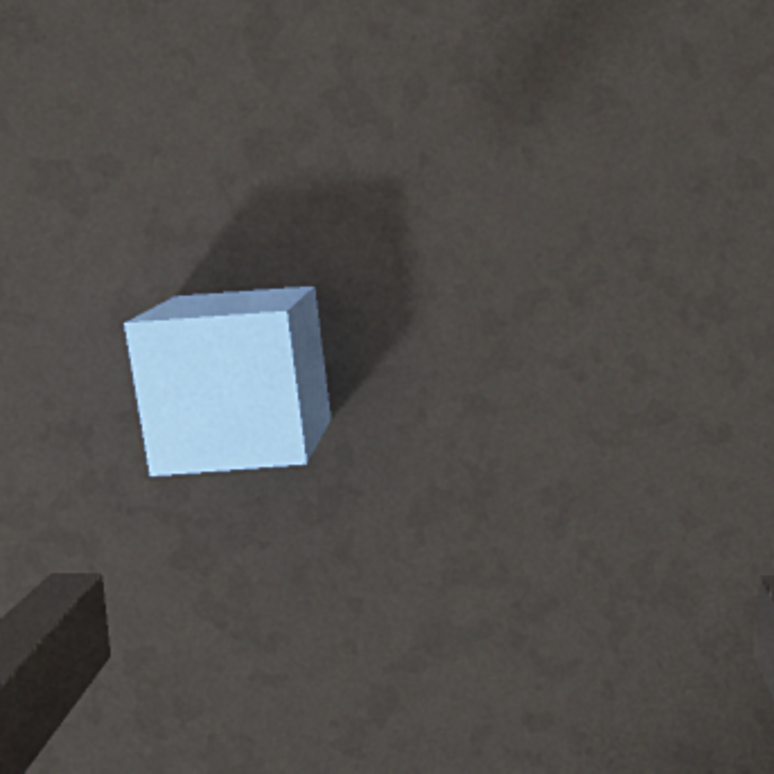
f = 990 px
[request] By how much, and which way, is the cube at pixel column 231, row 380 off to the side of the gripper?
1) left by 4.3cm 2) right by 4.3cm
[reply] 1)
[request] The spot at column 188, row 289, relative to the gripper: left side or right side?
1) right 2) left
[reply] 2)
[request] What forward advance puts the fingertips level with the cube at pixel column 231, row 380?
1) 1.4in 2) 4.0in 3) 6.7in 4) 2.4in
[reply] 4)
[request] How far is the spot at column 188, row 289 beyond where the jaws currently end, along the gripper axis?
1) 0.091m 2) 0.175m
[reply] 1)
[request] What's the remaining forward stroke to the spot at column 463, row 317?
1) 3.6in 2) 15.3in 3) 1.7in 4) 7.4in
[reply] 1)
